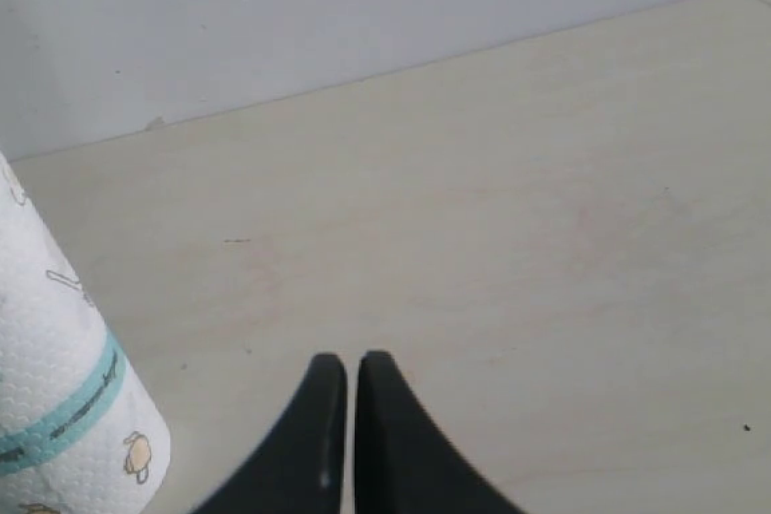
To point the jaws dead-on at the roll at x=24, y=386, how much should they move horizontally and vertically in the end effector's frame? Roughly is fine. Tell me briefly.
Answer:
It's 128 mm to the left and 79 mm down.
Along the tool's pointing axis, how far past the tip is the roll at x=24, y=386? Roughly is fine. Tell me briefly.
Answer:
Approx. 122 mm.
